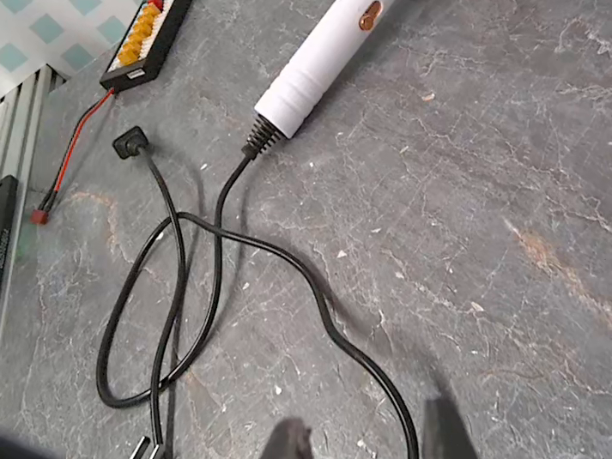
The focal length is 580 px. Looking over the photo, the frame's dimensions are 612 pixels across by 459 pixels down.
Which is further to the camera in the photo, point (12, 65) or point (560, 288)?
point (12, 65)

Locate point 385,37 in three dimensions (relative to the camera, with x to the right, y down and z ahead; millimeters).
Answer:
(61, -137, 416)

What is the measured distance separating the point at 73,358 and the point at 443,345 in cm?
26.9

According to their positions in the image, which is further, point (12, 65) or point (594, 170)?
point (12, 65)

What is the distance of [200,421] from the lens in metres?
0.341

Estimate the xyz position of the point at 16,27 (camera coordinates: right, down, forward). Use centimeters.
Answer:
(-35.8, -24.0, 72.6)

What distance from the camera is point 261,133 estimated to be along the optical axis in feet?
1.333

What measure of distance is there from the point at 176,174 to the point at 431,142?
223 millimetres

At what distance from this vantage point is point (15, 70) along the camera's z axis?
0.762m

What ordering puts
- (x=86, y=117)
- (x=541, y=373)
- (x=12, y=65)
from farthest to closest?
(x=12, y=65), (x=86, y=117), (x=541, y=373)

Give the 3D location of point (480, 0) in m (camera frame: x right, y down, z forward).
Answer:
(0.124, -0.152, 0.380)

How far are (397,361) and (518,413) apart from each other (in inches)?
2.46

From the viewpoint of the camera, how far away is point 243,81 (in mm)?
492

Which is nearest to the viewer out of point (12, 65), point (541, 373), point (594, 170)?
point (541, 373)

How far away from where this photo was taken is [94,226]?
501 millimetres

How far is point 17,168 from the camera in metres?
0.642

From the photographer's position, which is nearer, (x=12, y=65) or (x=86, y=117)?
(x=86, y=117)

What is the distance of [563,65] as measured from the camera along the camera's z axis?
315mm

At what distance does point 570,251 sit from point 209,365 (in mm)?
210

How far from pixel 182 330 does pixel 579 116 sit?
0.266 m

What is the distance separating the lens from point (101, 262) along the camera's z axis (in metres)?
0.470

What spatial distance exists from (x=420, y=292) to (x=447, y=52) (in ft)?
0.534

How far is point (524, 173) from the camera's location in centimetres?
29.8
